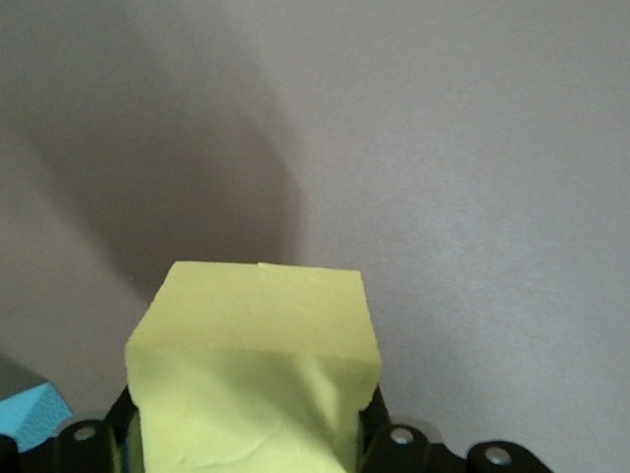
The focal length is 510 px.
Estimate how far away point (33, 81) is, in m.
0.203
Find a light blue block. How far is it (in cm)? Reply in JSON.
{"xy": [28, 416], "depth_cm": 22.3}
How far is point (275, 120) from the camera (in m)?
0.210
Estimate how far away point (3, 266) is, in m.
0.227
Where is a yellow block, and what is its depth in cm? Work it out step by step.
Pixel: (254, 363)
Edges: (131, 391), (371, 391)
Apparent size = 371 − 131 = 240 px
Real size ≈ 5.9 cm
Depth = focal length × real size / apparent size = 510 × 5.9 / 240 = 12.5 cm
